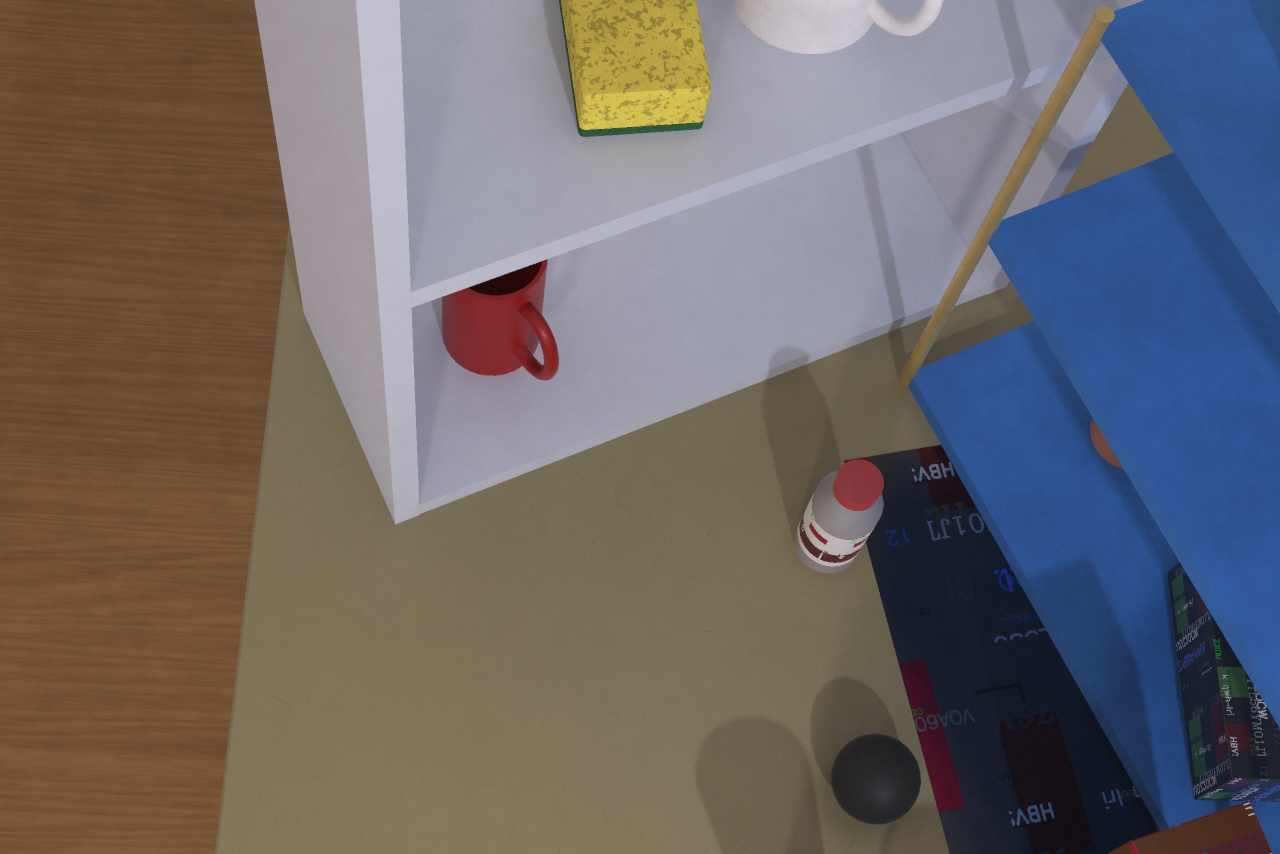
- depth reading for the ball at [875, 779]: 1.13 m
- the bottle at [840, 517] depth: 1.16 m
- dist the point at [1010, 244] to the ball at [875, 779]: 0.34 m
